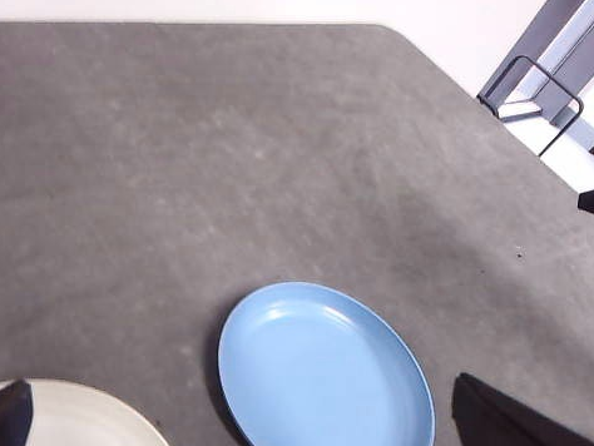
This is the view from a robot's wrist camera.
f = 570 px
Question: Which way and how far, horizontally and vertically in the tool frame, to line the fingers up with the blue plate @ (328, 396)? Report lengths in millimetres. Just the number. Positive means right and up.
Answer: (71, -214)

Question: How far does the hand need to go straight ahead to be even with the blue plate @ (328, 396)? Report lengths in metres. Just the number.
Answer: 0.312

